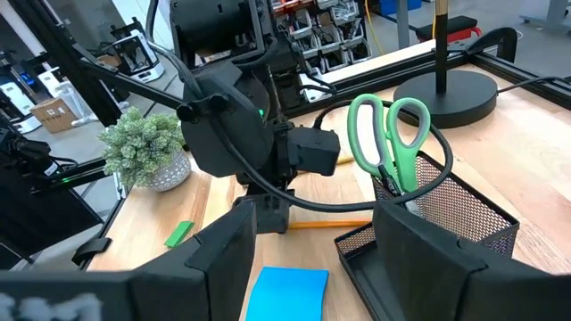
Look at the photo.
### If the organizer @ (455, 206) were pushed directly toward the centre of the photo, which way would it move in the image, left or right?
Left

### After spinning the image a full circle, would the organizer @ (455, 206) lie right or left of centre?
Right

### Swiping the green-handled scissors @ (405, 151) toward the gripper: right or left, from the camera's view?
Left

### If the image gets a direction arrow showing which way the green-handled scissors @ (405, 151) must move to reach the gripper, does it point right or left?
Left

